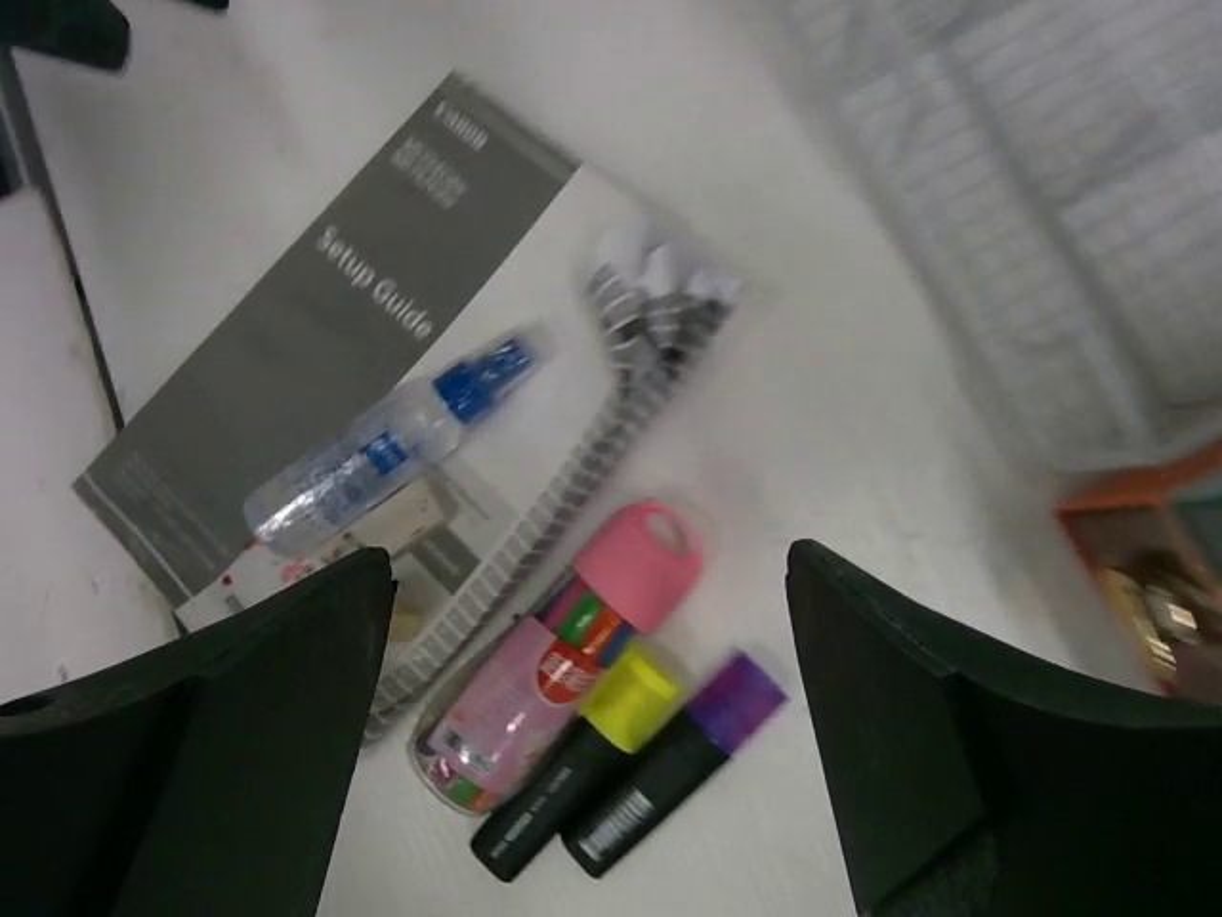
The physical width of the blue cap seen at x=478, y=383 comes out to 0.021 m.
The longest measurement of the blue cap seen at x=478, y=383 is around 0.039 m.
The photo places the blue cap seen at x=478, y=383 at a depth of 0.298 m.
